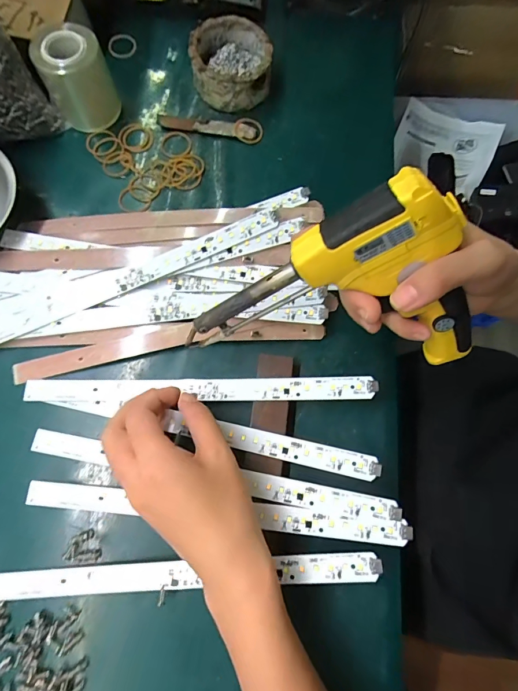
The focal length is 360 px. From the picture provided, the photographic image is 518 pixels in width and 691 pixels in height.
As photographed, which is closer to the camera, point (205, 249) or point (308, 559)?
point (308, 559)

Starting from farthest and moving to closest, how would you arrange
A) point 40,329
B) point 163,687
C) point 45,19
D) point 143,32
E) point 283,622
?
point 143,32 → point 45,19 → point 40,329 → point 163,687 → point 283,622

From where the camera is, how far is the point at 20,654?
0.256 metres

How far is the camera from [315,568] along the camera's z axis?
25.2cm

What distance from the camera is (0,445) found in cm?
29.5

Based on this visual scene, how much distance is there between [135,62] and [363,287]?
403 mm

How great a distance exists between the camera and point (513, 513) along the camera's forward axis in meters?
0.286

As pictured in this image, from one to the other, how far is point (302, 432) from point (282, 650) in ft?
0.471

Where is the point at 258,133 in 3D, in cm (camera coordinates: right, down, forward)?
(0.0, -22.3, 38.1)

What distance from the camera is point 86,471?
288 millimetres

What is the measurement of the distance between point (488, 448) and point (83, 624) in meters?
0.367

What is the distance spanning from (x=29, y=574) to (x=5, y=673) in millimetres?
61

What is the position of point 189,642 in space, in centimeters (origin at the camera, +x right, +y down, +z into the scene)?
(-4.9, 21.0, 25.6)

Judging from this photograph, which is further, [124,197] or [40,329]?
[124,197]

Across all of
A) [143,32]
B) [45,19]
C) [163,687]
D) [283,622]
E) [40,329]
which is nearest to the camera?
[283,622]

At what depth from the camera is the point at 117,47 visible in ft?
1.374

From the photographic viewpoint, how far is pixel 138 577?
266mm

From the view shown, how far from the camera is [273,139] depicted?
0.378 meters

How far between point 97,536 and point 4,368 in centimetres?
16.0

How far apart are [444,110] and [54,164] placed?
902 millimetres

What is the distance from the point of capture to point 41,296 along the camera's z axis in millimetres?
311

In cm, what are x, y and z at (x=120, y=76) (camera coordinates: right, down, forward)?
(-15.8, -30.7, 41.3)

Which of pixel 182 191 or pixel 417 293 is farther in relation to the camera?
pixel 182 191
